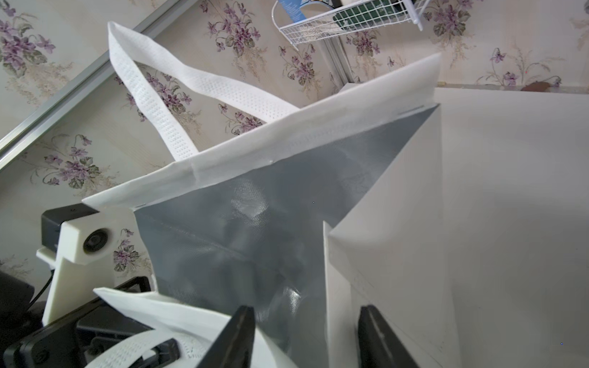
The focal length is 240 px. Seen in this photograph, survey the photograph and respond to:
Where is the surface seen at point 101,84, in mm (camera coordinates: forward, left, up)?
(470, 368, 177)

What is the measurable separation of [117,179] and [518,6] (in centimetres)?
80.8

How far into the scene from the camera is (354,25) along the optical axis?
1.241ft

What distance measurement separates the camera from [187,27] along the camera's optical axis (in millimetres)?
530

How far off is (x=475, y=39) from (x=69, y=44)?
74.5 cm

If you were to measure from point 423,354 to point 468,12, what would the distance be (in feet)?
1.727

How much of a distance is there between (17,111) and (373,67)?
76.7cm

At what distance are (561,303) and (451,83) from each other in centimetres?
43.1

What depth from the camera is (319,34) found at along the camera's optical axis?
0.447m

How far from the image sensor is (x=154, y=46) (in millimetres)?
169

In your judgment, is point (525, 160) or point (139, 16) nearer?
point (525, 160)

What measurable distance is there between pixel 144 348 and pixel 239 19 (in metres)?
0.624

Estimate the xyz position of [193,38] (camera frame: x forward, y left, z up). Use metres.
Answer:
(0.542, 0.226, 0.304)

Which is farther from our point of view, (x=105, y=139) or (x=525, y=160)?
(x=105, y=139)

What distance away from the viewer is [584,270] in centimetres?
23.3

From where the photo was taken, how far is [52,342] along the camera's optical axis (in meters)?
0.182

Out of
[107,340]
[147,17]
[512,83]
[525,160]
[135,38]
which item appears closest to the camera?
[135,38]

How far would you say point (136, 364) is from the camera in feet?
0.621

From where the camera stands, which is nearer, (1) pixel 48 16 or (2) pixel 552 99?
(2) pixel 552 99

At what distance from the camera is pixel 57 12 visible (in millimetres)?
430

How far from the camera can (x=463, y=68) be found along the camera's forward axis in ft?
1.560

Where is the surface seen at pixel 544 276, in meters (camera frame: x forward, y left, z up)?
(0.247, -0.265, -0.092)

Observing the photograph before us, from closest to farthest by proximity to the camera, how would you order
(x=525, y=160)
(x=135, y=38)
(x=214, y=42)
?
(x=135, y=38), (x=525, y=160), (x=214, y=42)
